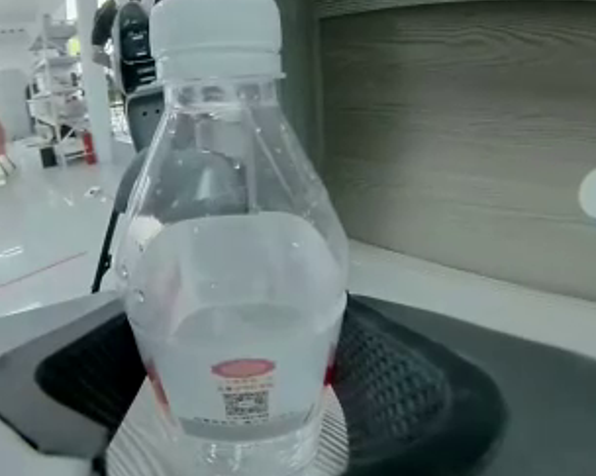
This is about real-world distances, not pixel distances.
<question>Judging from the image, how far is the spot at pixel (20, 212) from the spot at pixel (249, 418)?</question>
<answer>293.9 centimeters</answer>
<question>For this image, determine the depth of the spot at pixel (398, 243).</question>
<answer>37.8 centimeters</answer>
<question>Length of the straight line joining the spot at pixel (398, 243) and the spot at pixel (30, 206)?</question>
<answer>296.7 centimeters</answer>
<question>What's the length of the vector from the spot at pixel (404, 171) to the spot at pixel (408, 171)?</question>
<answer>0.5 centimeters</answer>
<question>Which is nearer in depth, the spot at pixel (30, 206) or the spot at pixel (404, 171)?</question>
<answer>The spot at pixel (404, 171)</answer>
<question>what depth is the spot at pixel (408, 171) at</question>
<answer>32.9 centimeters</answer>
